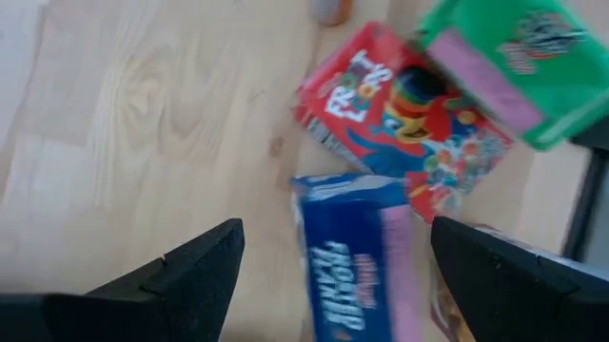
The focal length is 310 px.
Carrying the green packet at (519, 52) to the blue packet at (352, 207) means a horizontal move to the left in the frame.
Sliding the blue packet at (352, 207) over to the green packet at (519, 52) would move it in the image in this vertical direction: up.
